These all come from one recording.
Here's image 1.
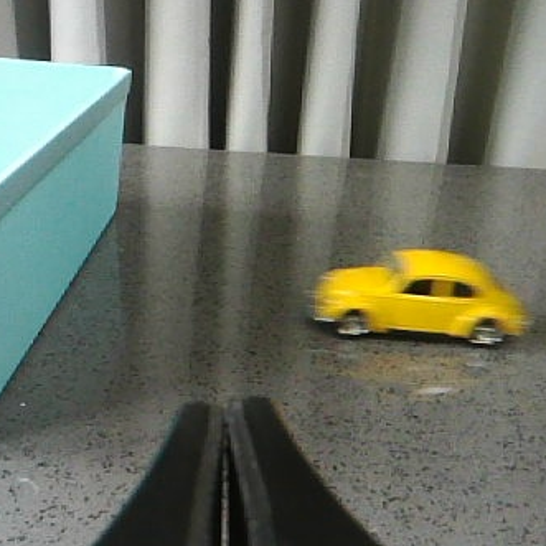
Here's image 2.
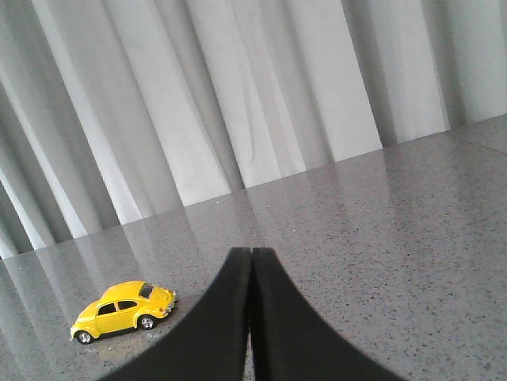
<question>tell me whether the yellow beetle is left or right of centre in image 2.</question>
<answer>left</answer>
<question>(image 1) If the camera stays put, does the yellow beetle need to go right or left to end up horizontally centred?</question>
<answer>left</answer>
